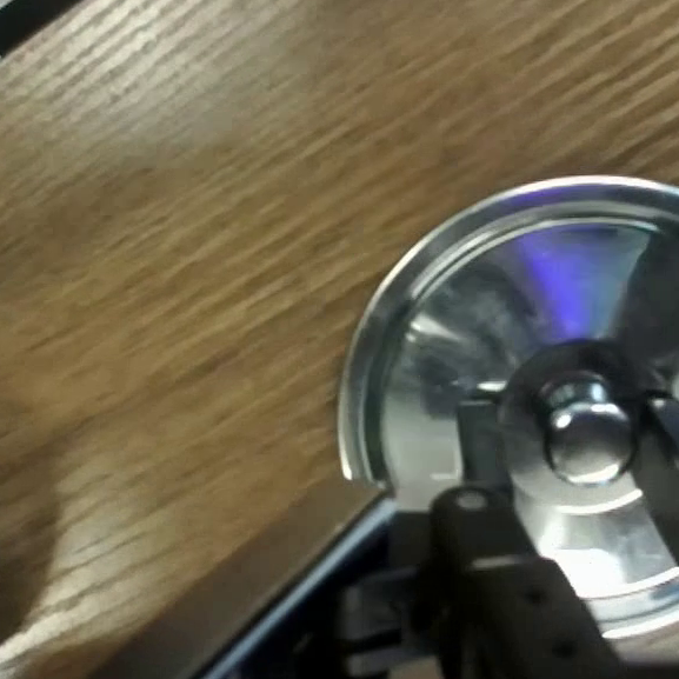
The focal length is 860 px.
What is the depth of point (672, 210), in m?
0.15
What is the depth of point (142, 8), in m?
0.15
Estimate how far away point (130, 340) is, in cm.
17.2
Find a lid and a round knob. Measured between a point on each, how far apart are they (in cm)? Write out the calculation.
Lid: pixel (613, 261), depth ≈ 15.8 cm
Round knob: pixel (587, 423), depth ≈ 15.8 cm
Offset across the image ≈ 3.0 cm
Depth offset = 15.8 − 15.8 = 0.0 cm
Distance = √(offset across the image² + depth offset²) = √(3.0² + 0.0²) = 3.0 cm
